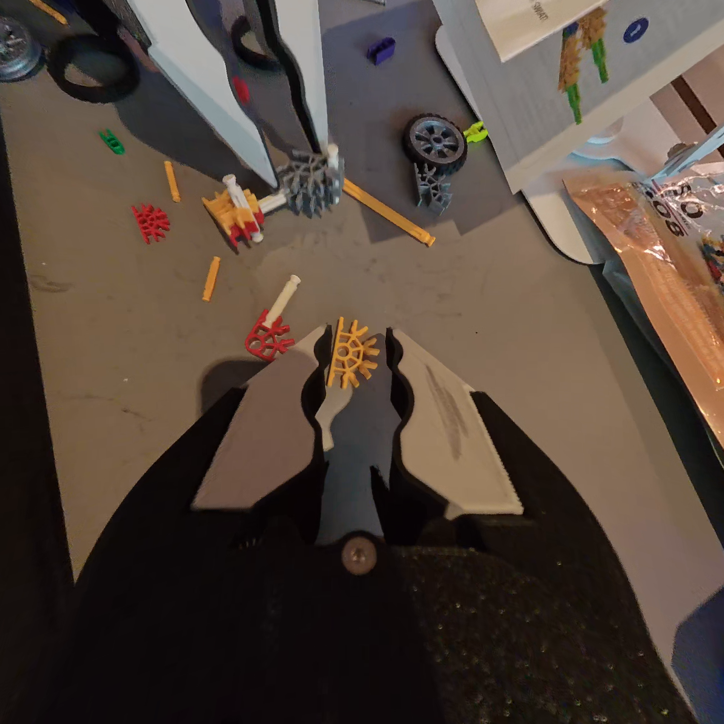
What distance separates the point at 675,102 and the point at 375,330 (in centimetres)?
35.7

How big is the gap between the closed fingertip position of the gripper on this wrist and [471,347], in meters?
0.068

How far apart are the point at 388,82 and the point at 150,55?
0.542 feet

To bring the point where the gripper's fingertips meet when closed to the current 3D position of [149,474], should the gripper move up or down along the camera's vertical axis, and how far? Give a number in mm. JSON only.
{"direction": "down", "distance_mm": 40}

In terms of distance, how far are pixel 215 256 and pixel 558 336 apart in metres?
0.206

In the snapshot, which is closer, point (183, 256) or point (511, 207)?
point (183, 256)

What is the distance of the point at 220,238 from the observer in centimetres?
16.9

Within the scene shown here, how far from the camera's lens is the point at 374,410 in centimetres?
15.8

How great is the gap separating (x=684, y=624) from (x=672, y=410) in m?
0.111

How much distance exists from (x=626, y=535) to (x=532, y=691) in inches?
7.02

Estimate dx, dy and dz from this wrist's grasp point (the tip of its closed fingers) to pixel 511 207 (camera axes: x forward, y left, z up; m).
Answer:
(0.055, -0.102, 0.091)

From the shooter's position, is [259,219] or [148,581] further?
[259,219]

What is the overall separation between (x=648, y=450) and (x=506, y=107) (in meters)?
0.202

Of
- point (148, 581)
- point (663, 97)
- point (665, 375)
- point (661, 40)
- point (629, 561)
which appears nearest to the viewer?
point (148, 581)

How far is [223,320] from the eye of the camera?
6.20 inches

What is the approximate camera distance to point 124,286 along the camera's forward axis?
15.4 cm

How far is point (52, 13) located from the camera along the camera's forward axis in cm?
18.4

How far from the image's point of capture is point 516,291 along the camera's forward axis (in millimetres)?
191

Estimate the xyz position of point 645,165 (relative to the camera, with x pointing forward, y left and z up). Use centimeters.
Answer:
(23.0, -21.5, 14.9)

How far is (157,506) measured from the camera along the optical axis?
0.062 m

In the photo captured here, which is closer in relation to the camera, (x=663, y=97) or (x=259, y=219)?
(x=259, y=219)

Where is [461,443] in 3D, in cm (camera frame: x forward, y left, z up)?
(7.7, -2.5, -2.1)

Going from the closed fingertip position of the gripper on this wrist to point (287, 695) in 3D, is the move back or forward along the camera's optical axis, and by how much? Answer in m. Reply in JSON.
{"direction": "back", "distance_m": 0.115}

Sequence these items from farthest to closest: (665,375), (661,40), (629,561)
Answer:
(665,375) → (629,561) → (661,40)

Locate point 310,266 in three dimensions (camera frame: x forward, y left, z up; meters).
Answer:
(0.173, 0.029, 0.055)

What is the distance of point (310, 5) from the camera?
129 mm

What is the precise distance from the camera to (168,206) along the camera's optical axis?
6.64 inches
